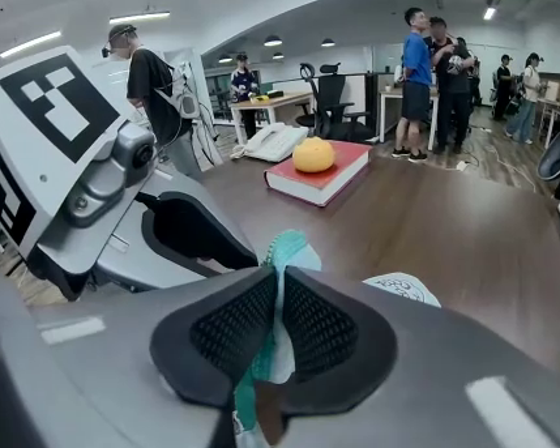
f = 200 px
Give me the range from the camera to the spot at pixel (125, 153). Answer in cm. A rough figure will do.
9
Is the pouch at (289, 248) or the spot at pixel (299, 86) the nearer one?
pouch at (289, 248)
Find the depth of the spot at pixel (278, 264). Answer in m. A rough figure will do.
0.13
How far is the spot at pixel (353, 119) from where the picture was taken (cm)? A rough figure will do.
153
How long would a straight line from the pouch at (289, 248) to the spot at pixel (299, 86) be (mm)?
3324
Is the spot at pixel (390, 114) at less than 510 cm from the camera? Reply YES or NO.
YES.
